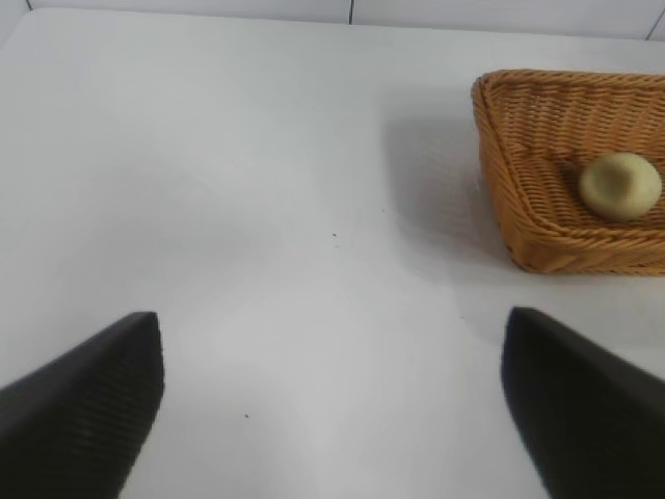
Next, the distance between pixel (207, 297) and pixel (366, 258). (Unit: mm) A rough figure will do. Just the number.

133

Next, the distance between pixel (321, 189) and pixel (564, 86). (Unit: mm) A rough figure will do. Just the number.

237

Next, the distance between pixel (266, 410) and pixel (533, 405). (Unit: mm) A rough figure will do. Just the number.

286

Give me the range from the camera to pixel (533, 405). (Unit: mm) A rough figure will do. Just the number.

109

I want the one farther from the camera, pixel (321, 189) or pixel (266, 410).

pixel (321, 189)

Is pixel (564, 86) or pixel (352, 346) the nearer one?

pixel (352, 346)

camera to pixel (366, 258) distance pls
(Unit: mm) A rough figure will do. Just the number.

451

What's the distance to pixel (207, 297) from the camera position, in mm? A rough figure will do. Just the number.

418

